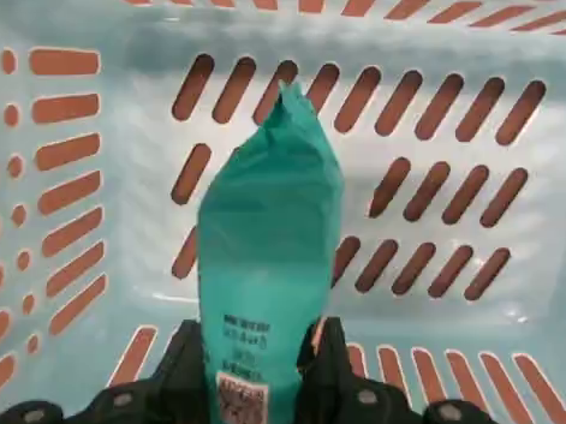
### Distance of the basket at (35, 154) from the lens, in cm? Digits only.
18.6

### Can you tell how far the spot at pixel (233, 95) is from the camera, in cm? Digits only.
24.6

### distance from camera to the spot at pixel (407, 205), in cm? Digits only.
26.2

### What is the distance between the camera and the spot at pixel (302, 33), in cm? Digits only.
23.5

### Tell me the distance between the basket at (35, 154) and the spot at pixel (493, 94). Answer in cm. Digits only.
22.1

### Please report the distance between the lens and the spot at pixel (493, 94). Answer in cm. Digits only.
24.1

### How far is the spot at pixel (144, 1) from me, looking through this camera, in cm? Digits only.
20.7

